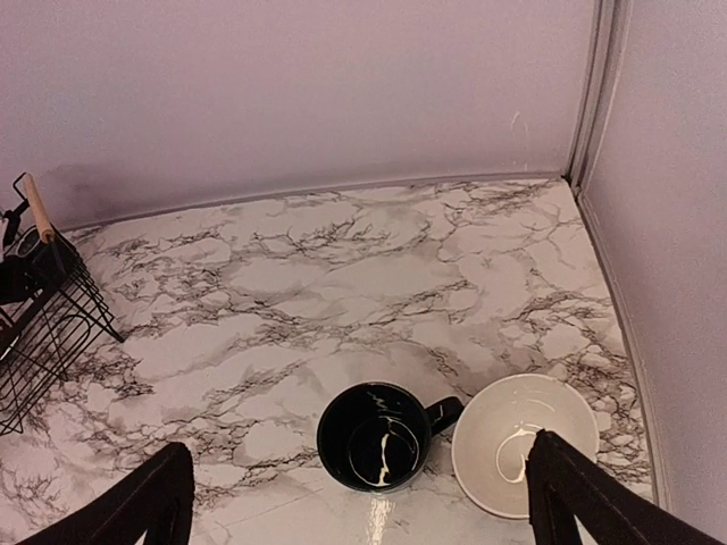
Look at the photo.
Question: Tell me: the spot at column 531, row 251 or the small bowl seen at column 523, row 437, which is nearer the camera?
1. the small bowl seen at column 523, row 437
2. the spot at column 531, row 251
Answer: 1.

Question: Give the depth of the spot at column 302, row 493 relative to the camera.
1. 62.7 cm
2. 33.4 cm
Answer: 2.

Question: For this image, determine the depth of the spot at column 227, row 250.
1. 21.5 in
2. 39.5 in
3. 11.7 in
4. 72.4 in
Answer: 1.

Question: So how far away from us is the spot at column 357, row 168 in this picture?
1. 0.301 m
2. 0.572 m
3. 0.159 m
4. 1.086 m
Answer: 2.

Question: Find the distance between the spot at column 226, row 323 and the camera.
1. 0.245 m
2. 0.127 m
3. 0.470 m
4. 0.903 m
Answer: 3.

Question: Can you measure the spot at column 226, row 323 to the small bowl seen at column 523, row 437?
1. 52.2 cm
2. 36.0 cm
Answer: 2.

